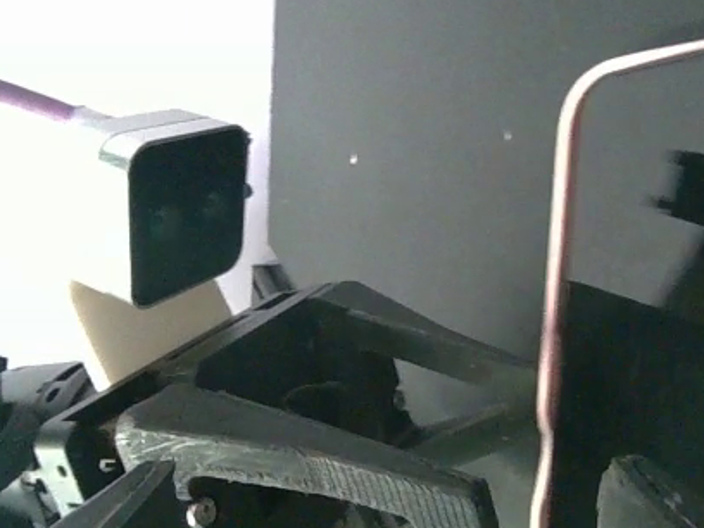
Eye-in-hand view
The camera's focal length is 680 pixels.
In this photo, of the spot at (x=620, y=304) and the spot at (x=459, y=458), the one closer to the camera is the spot at (x=620, y=304).
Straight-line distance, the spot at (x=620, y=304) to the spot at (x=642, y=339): 9 mm.
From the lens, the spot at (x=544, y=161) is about 185 mm away.
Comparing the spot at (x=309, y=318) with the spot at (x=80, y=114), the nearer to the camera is the spot at (x=80, y=114).
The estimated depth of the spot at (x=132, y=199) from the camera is 151 mm.
